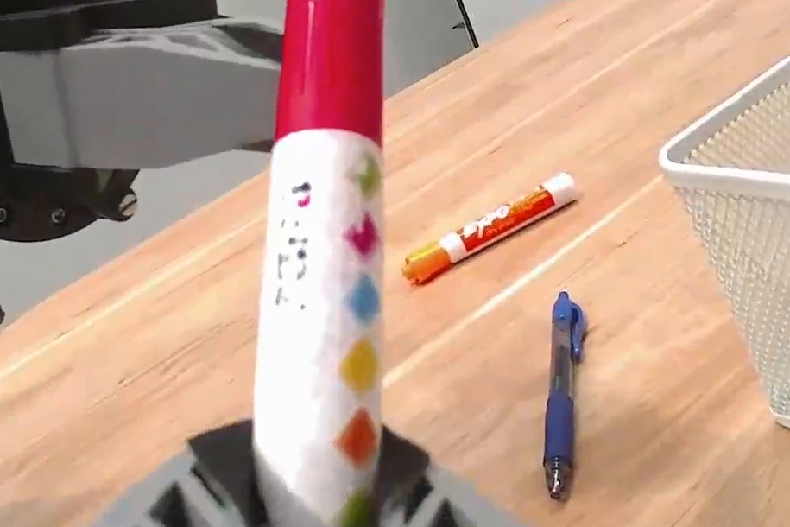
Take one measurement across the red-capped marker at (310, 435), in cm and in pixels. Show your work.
Real size ~ 1.8 cm
Edge pixels: (251, 435), (383, 435)
Size in pixels = 383 - 251 = 132 px
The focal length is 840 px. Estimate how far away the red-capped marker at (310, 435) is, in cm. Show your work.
Distance from the camera = focal length * real size / size in pixels = 840 * 1.8 / 132 = 11.5 cm
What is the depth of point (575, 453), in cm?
32.1
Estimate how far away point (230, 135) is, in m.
0.16
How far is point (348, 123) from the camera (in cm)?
12.2
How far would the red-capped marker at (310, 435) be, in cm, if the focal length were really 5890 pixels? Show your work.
Distance from the camera = focal length * real size / size in pixels = 5890 * 1.8 / 132 = 80.3 cm
